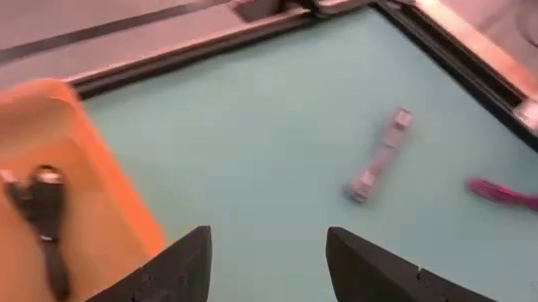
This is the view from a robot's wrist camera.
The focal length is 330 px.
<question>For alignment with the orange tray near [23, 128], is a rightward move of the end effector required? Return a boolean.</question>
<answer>false</answer>
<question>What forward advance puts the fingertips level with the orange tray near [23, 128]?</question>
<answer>20.6 cm</answer>
